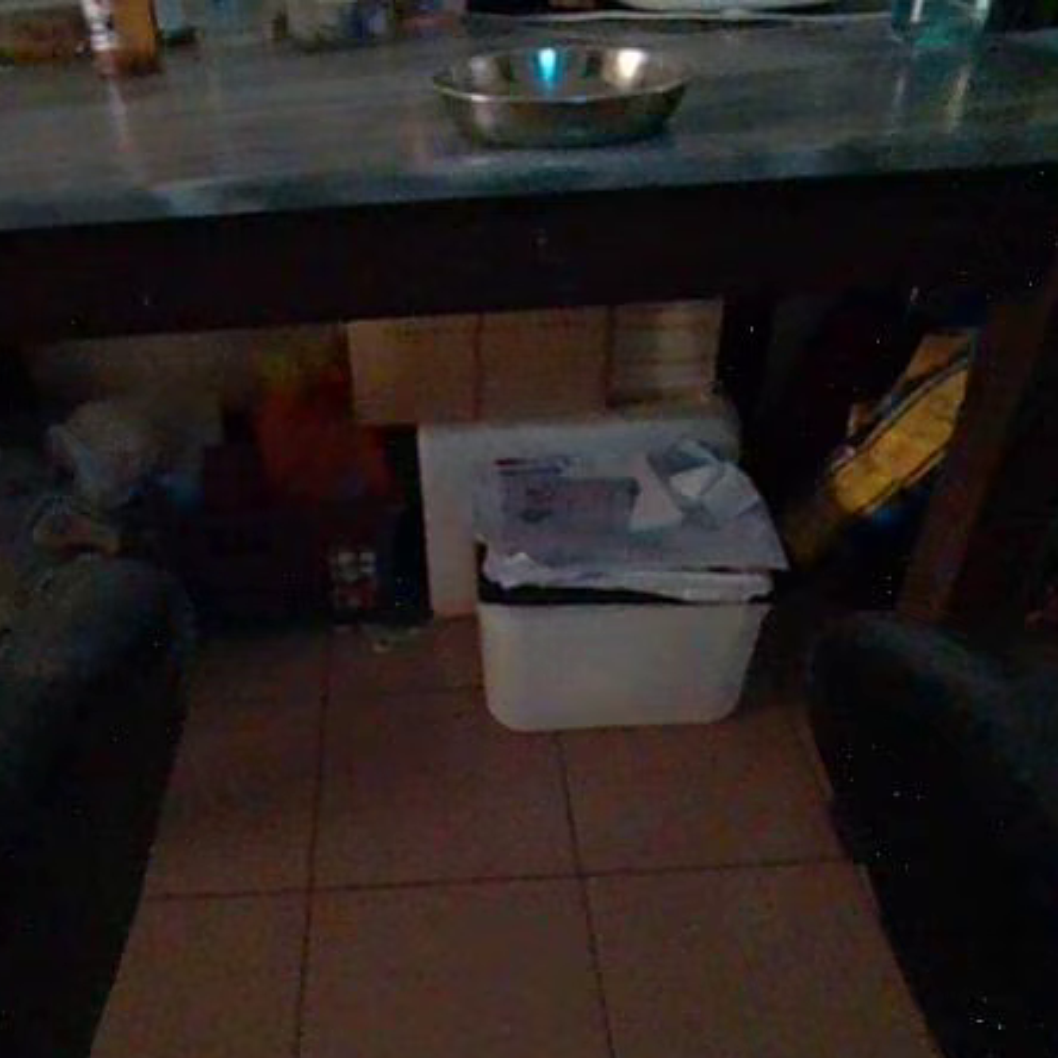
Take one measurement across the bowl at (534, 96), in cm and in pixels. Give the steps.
Real span ≈ 12.7 cm
Opposite edges: (442, 96), (680, 96)
Span in pixels = 680 - 442 = 238 px
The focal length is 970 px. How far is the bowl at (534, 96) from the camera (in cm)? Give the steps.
Depth = focal length · real span / span in pixels = 970 · 12.7 / 238 = 51.8 cm
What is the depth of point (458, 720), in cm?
113.4
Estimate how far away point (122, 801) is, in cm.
8.0
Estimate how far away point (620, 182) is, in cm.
50.7
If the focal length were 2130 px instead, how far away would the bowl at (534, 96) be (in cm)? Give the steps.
Depth = focal length · real span / span in pixels = 2130 · 12.7 / 238 = 113.7 cm
